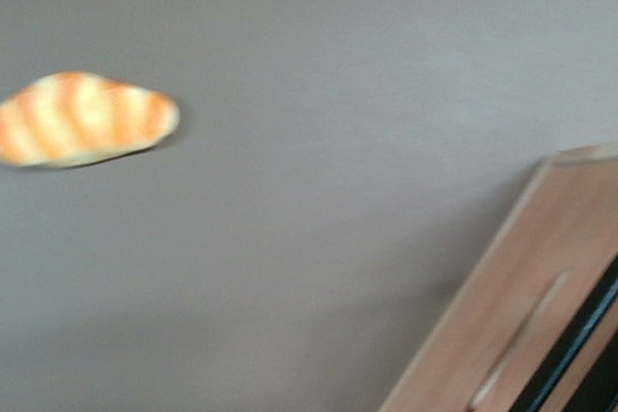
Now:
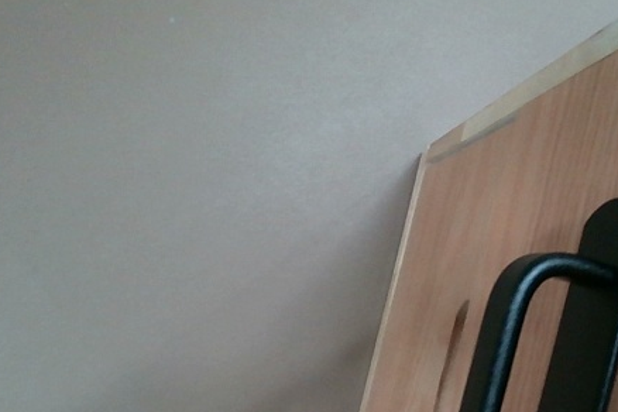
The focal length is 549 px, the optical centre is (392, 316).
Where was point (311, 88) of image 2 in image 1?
[484, 76]
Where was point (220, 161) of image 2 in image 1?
[399, 108]
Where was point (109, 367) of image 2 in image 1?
[265, 233]
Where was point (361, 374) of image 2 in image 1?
[441, 307]
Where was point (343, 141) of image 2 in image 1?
[493, 125]
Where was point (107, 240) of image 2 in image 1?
[298, 138]
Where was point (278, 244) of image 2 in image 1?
[418, 186]
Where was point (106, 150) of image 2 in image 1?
[322, 71]
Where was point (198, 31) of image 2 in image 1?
[419, 4]
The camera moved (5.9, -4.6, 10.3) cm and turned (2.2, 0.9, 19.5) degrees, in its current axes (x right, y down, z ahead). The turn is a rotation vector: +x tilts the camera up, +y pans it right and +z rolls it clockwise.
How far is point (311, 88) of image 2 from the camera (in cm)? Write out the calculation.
Same point in image 1: (484, 76)
Lens distortion: small
With the camera's turn undone = (484, 76) rotated by (-2.2, -0.9, -19.5) degrees = (394, 86)
Shift in x = 394 - 311 = 83 px
Pixels from centre = 394 - 392 = 2 px
Depth = (focal length * move right - pixels from centre * move ahead) / shift = (549 * 5.9 - 2 * 10.3) / 83 = (3239.1 - 20.6) / 83 = 3218.5 / 83 = 38.8 cm
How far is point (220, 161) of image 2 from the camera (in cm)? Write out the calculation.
Same point in image 1: (399, 108)
Lens distortion: small
With the camera's turn undone = (399, 108) rotated by (-2.2, -0.9, -19.5) degrees = (325, 142)
Shift in x = 325 - 220 = 105 px
Pixels from centre = 325 - 392 = -67 px
Depth = (focal length * move right - pixels from centre * move ahead) / shift = (549 * 5.9 - (-67) * 10.3) / 105 = (3239.1 - (-690.1)) / 105 = 3929.2 / 105 = 37.4 cm
